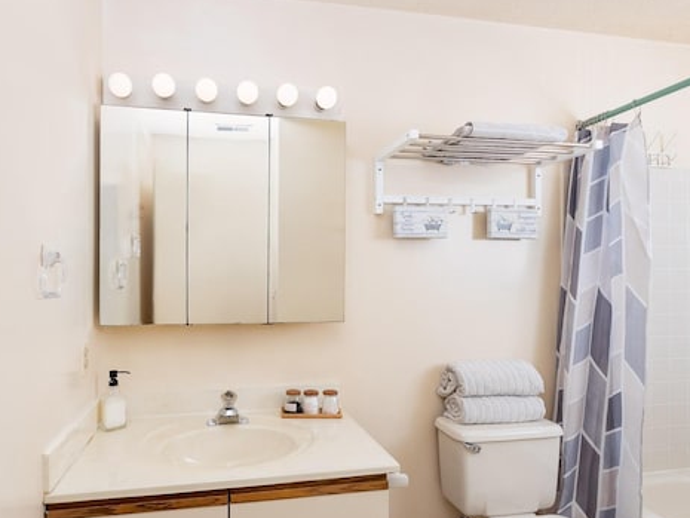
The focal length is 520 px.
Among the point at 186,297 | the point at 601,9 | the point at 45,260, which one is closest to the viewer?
the point at 45,260

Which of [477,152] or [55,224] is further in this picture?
[477,152]

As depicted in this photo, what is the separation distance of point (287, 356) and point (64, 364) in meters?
0.80

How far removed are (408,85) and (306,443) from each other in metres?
1.42

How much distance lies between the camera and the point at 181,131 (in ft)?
5.91

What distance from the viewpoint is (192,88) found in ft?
6.22

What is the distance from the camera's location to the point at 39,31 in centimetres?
118

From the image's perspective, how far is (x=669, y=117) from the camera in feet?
7.84

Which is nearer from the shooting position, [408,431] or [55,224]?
[55,224]

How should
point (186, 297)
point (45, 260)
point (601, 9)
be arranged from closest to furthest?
point (45, 260) < point (186, 297) < point (601, 9)

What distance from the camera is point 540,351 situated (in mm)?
2189

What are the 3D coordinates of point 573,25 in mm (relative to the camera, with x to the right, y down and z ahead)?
(959, -973, 2231)

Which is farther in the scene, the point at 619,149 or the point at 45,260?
the point at 619,149

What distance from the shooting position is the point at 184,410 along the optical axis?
6.05ft

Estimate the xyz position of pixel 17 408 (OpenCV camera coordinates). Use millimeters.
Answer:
(-649, 297, 1011)

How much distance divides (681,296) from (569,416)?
878 mm

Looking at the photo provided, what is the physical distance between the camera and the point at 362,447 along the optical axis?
5.01 feet

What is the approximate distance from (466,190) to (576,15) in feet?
2.70

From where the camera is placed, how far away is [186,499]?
1.26m

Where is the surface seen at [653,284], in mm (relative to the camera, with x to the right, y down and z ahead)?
(1408, 118, 2358)

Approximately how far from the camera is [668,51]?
2389mm

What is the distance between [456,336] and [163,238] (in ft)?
3.89

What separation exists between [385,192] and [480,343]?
0.73 m
